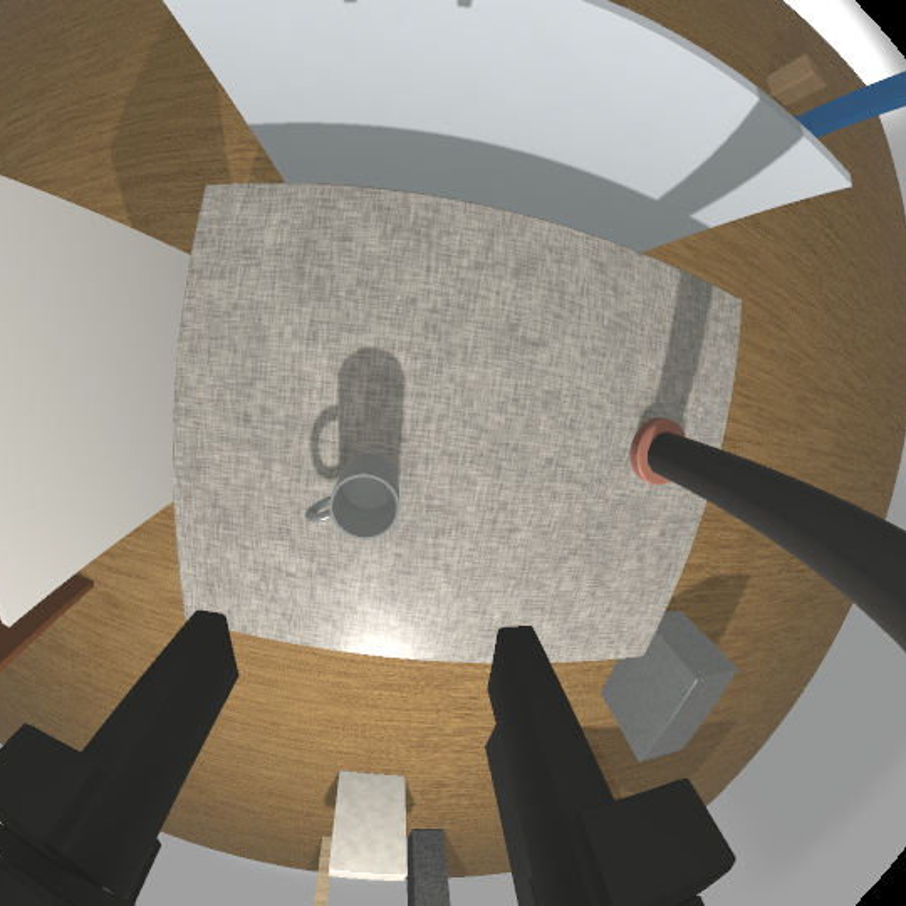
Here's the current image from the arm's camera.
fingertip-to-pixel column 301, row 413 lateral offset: 11 centimetres left
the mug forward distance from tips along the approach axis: 37 centimetres
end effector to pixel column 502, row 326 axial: 37 centimetres
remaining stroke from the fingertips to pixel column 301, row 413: 37 centimetres
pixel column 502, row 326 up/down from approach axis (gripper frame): 14 centimetres up
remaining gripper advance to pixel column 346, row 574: 38 centimetres
